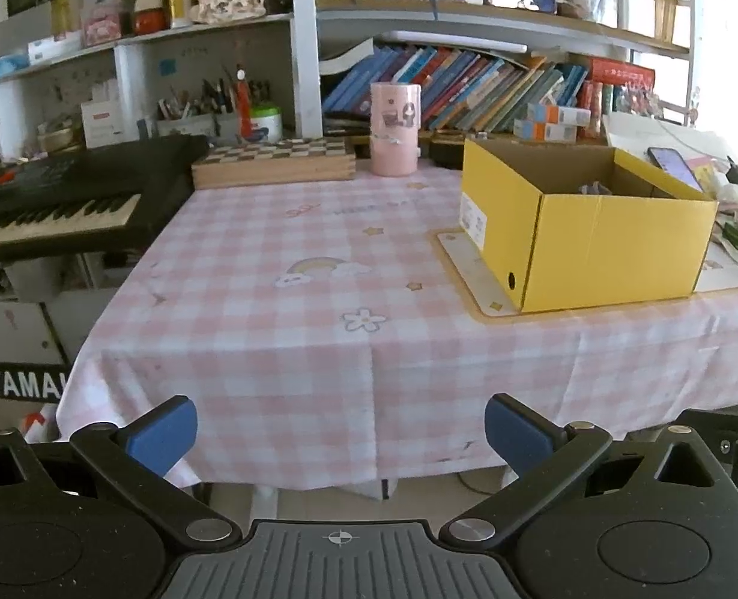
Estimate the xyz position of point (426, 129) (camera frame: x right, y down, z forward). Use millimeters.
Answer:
(130, -372, 934)

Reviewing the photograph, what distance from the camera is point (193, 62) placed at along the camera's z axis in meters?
0.974

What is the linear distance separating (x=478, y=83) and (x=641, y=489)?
0.985m

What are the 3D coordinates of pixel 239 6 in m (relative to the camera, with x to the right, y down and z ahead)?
(-0.233, -0.545, 0.682)

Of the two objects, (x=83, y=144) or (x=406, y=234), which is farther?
(x=83, y=144)

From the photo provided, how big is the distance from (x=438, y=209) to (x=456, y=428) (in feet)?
1.065

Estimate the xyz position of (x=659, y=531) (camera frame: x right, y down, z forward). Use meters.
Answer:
(0.047, 0.037, 0.053)

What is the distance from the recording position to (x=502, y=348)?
38.8 centimetres

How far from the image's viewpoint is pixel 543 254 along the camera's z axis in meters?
0.372

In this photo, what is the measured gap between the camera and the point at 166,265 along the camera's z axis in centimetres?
49.2

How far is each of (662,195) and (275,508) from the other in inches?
40.60

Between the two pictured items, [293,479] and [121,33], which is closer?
[293,479]

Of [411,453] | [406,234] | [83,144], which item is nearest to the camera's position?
[411,453]

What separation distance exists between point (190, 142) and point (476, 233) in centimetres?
60.5

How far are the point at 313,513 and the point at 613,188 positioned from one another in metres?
0.943

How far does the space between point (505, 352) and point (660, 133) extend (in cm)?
73.4

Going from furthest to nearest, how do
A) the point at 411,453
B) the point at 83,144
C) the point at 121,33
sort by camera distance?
the point at 83,144, the point at 121,33, the point at 411,453

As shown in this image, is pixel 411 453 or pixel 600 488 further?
pixel 411 453

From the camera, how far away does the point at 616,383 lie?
1.409 ft

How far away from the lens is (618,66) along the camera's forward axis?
34.77 inches

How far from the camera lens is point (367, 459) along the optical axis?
0.457m

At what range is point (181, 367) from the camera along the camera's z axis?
371mm

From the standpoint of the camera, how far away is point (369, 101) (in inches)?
35.07
